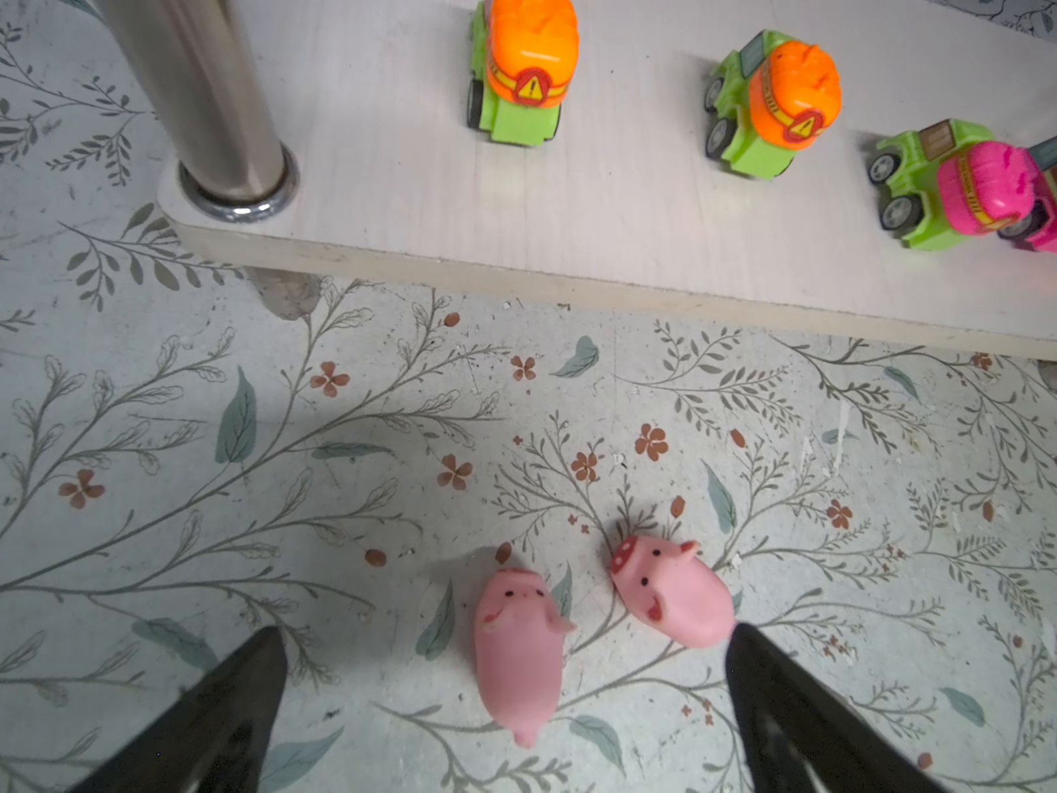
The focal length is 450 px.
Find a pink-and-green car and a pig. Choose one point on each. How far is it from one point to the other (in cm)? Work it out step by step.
Pink-and-green car: pixel (960, 180), depth ≈ 16.6 cm
Pig: pixel (674, 593), depth ≈ 16.5 cm
Offset across the image ≈ 18.0 cm
Depth offset = 16.6 - 16.5 = 0.1 cm
Straight-line distance = sqrt(offset across the image^2 + depth offset^2) = sqrt(18.0^2 + 0.1^2) = 18.0 cm
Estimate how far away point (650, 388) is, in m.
0.216
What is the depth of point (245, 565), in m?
0.158
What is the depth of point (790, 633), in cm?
19.8
